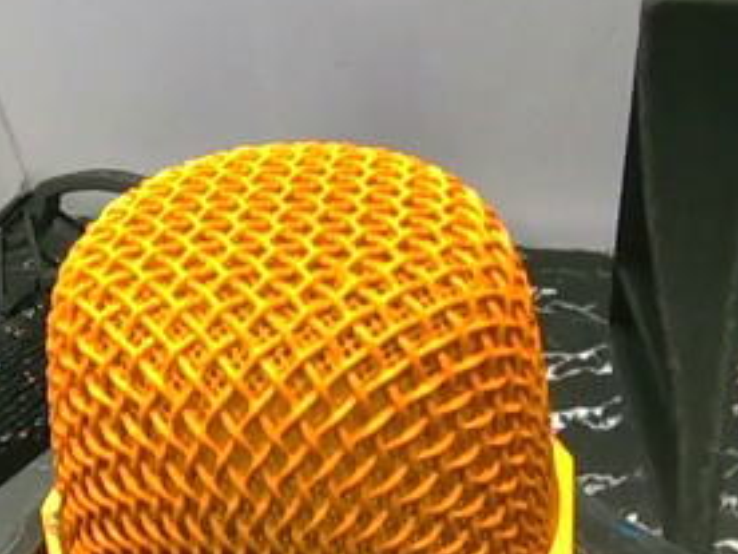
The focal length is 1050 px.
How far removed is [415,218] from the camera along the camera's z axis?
8.8 cm

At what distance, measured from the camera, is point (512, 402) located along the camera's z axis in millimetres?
88

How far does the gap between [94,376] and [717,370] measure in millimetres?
140

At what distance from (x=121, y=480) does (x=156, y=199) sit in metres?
0.024

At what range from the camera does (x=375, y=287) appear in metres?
0.080

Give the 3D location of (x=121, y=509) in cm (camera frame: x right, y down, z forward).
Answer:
(-1.9, 1.8, 8.0)

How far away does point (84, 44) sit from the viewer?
830 mm

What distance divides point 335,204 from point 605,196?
0.793 meters

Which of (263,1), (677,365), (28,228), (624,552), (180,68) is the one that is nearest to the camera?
(624,552)

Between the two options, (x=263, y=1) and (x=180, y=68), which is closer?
(x=263, y=1)

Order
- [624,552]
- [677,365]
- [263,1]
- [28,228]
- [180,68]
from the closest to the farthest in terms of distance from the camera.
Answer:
[624,552] < [677,365] < [28,228] < [263,1] < [180,68]

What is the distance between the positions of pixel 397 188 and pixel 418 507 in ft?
0.093

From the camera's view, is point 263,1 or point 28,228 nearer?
point 28,228

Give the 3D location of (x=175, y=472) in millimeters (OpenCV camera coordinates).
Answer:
(-15, 15, 78)

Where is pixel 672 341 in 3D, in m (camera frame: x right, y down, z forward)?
(0.056, 0.012, 0.196)

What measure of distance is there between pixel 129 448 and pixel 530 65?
732 millimetres

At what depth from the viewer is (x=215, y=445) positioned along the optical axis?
0.249 ft

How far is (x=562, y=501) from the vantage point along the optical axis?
0.326ft

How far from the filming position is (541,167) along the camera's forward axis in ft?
2.763

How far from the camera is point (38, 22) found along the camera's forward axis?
82.2 centimetres

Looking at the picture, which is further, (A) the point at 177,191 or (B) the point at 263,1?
(B) the point at 263,1

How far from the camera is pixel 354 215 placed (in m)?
0.086
